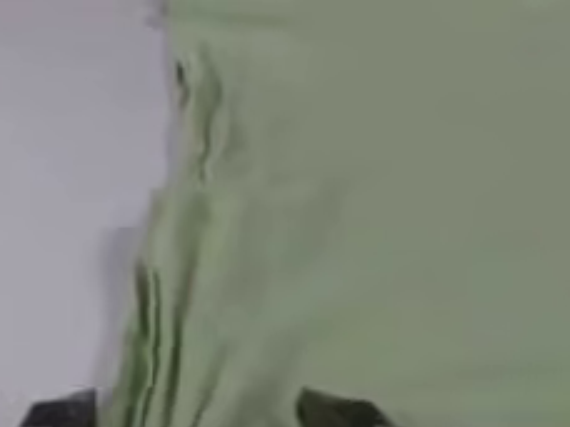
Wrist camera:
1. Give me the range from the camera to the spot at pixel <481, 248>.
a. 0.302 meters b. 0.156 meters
a
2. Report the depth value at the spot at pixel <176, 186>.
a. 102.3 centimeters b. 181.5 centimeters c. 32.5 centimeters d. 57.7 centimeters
c
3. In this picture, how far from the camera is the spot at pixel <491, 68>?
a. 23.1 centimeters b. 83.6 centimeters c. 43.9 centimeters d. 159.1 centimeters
c
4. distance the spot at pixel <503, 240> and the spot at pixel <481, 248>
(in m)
0.011 meters.
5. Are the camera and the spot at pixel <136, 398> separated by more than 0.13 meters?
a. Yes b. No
a
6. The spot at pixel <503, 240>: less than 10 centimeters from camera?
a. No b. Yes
a
